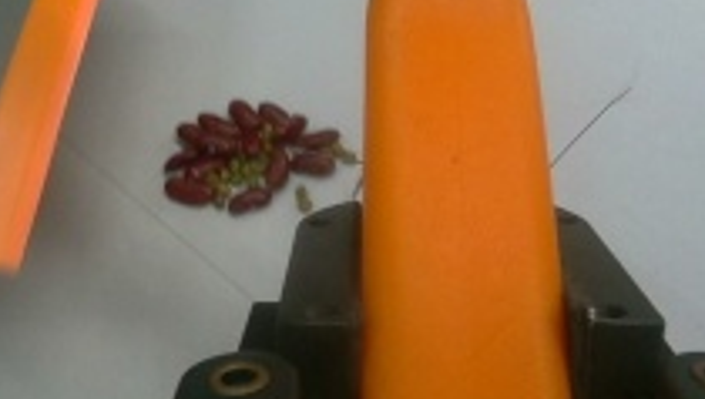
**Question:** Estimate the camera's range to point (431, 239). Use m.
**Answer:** about 0.09 m

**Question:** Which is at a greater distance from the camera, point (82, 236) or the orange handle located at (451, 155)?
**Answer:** point (82, 236)

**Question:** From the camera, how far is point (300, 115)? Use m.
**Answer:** about 0.26 m

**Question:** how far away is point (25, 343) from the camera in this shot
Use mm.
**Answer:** about 216 mm

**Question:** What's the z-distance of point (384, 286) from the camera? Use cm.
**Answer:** about 8 cm

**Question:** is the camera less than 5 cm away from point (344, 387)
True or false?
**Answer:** false

